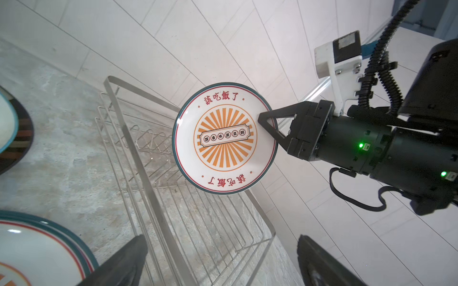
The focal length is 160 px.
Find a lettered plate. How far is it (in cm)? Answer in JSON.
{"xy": [225, 149], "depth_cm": 27.3}
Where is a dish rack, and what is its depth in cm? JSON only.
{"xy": [209, 233], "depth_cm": 39.5}
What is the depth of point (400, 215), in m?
0.560
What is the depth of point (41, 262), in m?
0.154
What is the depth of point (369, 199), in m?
0.617
